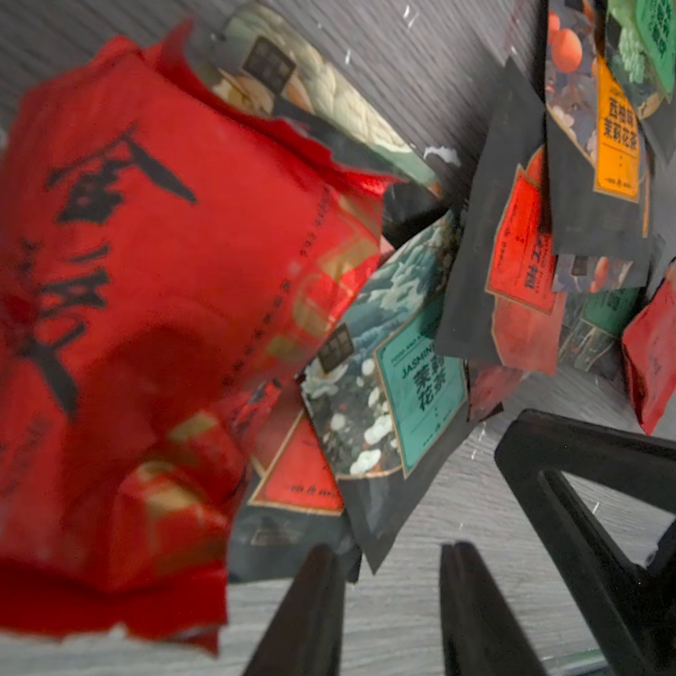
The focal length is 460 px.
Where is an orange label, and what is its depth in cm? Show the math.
Pixel: (520, 276)
Endpoints: (519, 167), (521, 303)
Span in pixels = √((521 − 519)² + (303 − 167)²) = 136 px
Real span ≈ 4.1 cm
Depth = focal length × real span ÷ span in pixels = 460 × 4.1 ÷ 136 = 13.9 cm
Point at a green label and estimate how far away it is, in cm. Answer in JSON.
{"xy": [424, 379], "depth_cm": 13.7}
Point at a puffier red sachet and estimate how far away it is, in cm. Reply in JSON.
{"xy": [177, 249], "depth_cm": 6.3}
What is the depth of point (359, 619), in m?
0.170
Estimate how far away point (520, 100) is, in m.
0.133
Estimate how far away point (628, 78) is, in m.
0.169
